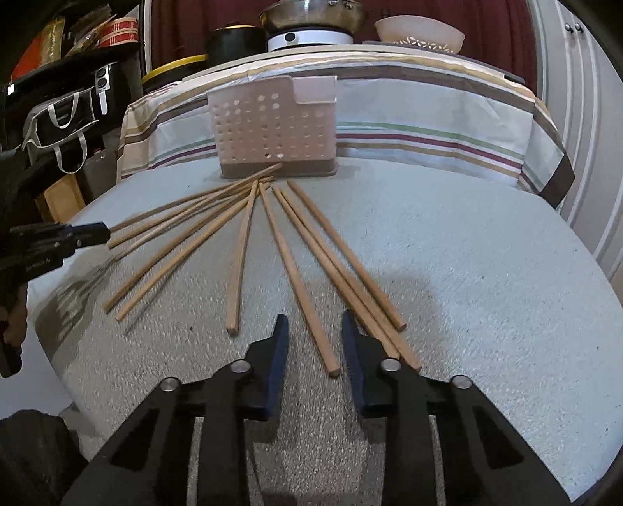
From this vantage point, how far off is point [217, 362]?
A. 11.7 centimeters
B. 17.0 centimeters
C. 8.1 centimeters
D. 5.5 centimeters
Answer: A. 11.7 centimeters
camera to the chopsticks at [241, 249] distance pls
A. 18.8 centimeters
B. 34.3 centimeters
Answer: A. 18.8 centimeters
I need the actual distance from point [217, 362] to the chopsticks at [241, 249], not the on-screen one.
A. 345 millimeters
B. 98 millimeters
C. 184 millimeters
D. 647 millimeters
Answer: B. 98 millimeters
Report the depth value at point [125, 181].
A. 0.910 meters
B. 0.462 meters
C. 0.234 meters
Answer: B. 0.462 meters
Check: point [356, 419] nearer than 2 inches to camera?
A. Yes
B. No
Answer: B. No
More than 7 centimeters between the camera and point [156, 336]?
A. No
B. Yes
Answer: B. Yes
